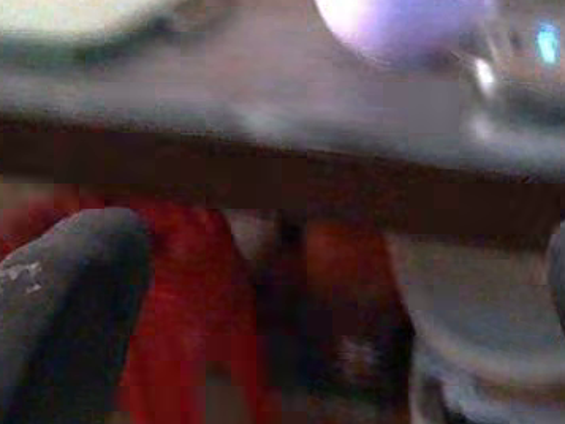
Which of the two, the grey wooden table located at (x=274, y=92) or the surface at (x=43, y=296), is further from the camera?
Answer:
grey wooden table located at (x=274, y=92)
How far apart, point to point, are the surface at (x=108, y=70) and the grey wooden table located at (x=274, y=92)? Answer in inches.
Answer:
5.1
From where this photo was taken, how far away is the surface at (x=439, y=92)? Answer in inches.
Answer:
16.8
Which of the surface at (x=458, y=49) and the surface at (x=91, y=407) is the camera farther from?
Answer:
surface at (x=458, y=49)
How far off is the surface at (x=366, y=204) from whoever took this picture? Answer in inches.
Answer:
14.8
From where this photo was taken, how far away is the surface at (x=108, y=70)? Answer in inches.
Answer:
18.5
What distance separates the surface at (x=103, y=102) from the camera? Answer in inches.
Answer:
16.5
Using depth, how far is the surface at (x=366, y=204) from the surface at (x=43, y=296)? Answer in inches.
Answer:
12.4
